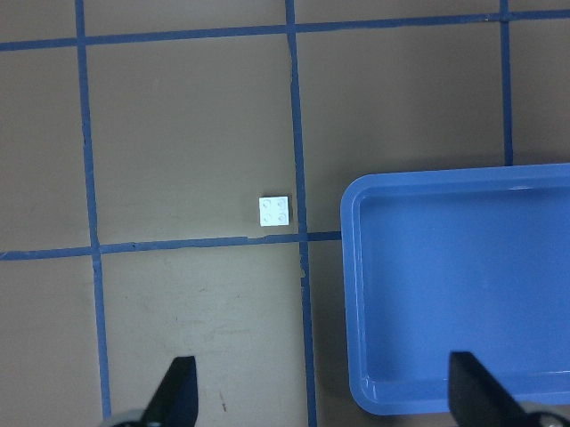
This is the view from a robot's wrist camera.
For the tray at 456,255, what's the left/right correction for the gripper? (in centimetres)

Roughly 18.0 cm right.

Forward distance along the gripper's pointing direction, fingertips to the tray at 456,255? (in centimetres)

Still 31.8 cm.

